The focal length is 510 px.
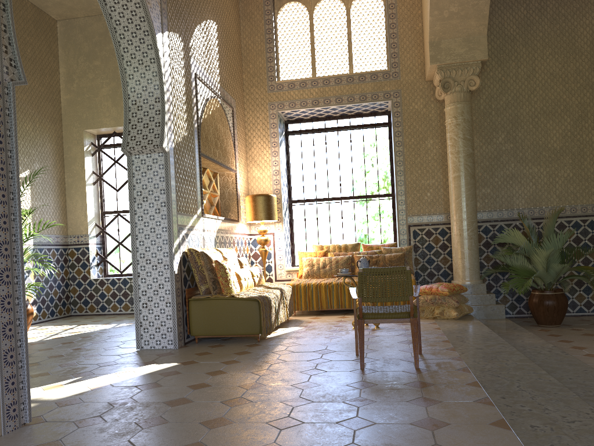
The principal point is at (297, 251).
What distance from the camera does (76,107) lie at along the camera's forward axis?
13.8 m

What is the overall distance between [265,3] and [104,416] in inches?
444

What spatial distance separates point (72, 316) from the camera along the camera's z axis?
45.5 feet

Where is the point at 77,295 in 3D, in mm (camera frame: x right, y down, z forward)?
(-5912, 1172, 13830)

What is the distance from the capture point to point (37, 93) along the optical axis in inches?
509

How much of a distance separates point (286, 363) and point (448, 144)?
7.11m

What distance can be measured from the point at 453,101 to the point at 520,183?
2.53 m

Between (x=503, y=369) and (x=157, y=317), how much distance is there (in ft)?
16.8

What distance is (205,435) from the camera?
4.15 meters

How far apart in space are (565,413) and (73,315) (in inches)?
498

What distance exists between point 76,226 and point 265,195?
5591 mm

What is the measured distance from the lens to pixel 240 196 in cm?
1226

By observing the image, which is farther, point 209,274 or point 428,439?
point 209,274

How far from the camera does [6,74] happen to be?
4658 mm

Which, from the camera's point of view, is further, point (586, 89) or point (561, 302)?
point (586, 89)

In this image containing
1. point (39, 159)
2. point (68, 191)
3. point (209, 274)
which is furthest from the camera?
point (68, 191)

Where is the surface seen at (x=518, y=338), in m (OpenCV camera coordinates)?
(3.69, 1.44, 8.57)

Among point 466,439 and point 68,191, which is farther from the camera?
point 68,191

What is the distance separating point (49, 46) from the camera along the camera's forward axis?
530 inches

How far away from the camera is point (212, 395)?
17.5 ft

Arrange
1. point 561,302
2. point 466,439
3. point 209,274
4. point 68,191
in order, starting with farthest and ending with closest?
point 68,191 > point 561,302 > point 209,274 > point 466,439

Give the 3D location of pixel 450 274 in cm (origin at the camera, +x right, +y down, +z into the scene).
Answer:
(366, 54, 1224)

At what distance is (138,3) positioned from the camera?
755cm
